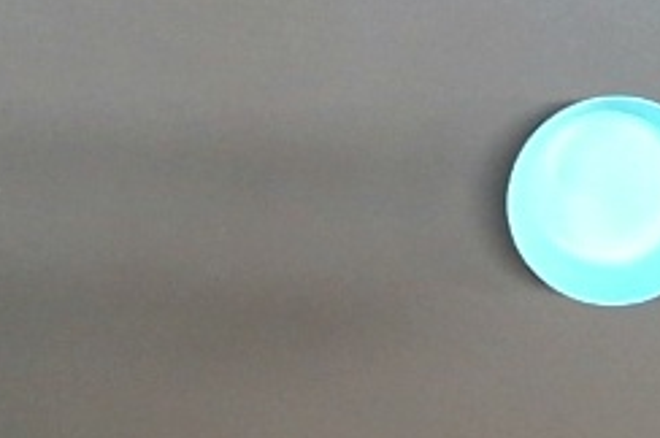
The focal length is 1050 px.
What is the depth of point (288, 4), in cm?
62.2
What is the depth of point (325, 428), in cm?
67.4
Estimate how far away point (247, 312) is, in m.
0.662
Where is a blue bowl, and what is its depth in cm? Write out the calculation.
Position in the image: (618, 179)
Opposite edges: (615, 98), (615, 304)
Apparent size = 304 - 98 = 206 px
Actual size ≈ 12.0 cm
Distance = focal length * actual size / apparent size = 1050 * 12.0 / 206 = 61.2 cm
